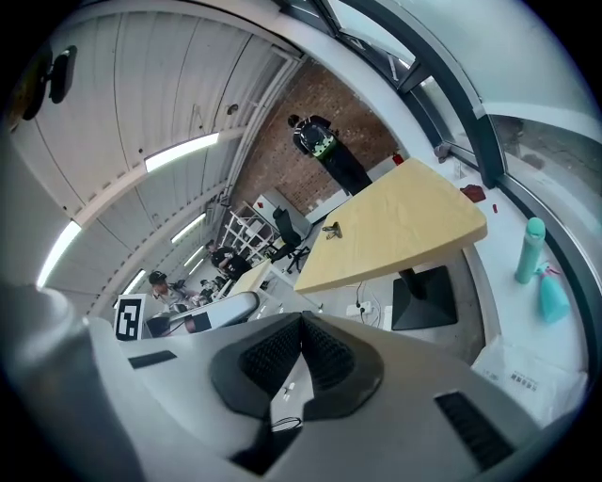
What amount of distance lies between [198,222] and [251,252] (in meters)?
2.193

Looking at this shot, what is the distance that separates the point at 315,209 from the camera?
3.487 meters

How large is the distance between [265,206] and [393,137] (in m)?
2.914

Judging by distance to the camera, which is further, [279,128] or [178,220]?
[178,220]

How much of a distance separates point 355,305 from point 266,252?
3.692 metres

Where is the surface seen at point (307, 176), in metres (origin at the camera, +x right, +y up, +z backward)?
(0.108, 1.432, -2.990)

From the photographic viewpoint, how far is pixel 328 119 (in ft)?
6.694

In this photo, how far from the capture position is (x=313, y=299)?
4.619 ft

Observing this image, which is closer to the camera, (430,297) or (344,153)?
(430,297)

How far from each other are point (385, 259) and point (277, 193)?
3.473 meters

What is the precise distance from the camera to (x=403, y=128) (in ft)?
3.221

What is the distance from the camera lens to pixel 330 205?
324.9cm

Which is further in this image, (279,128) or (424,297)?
(279,128)

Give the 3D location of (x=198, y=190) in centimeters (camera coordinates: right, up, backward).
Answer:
(-268.9, 130.8, -309.0)

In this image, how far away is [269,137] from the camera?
2.659 metres

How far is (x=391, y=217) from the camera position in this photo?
39.7 centimetres

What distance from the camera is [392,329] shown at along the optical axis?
741 mm

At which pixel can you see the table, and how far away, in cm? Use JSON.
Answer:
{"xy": [405, 225], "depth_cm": 32.9}
